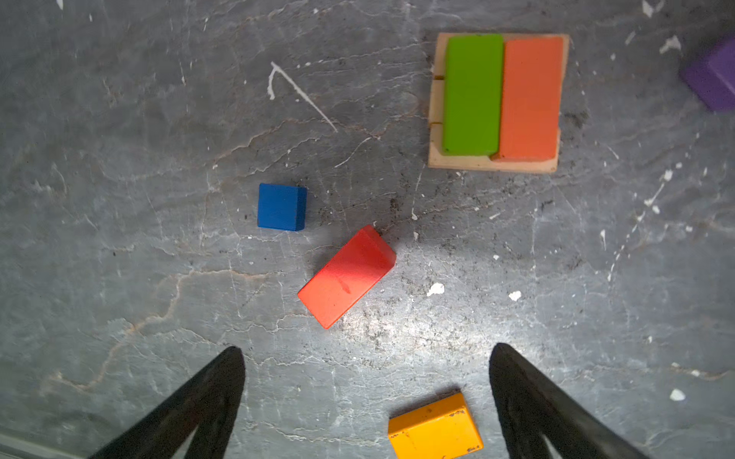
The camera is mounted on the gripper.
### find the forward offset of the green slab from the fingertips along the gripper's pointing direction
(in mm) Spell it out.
ninety-nine millimetres

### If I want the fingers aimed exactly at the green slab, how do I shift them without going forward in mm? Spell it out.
sixty-one millimetres right; eighty-nine millimetres up

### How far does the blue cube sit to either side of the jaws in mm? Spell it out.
fifty-eight millimetres left

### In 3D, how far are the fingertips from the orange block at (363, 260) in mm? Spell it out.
seventy-one millimetres

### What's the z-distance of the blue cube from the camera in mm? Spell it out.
one hundred eighty-one millimetres

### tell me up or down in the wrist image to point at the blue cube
up

